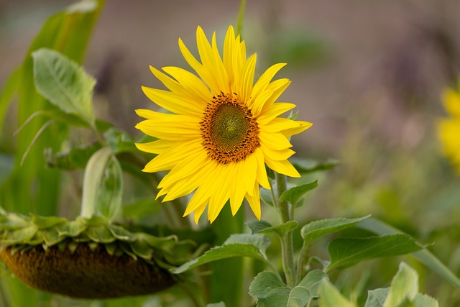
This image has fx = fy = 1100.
**How far is the sunflower center disc at column 228, row 129 from the green leaf at column 368, row 249, in millimeters? Reply in plain English.**
As the crow flies, the sunflower center disc at column 228, row 129 to the green leaf at column 368, row 249 is 132 mm.

**For this image, determine the depth of the sunflower center disc at column 228, row 129. Report lengths in millimeters. Reply in plain English.**
The sunflower center disc at column 228, row 129 lies at roughly 795 mm from the camera.

**Could you tell me the width of the sunflower head at column 218, row 128, in millimeters? Reply in plain English.**
From the image, the width of the sunflower head at column 218, row 128 is estimated at 123 mm.

**What's the actual width across the sunflower center disc at column 228, row 129, in millimeters? Reply in plain English.**
The estimated width of the sunflower center disc at column 228, row 129 is 41 mm.

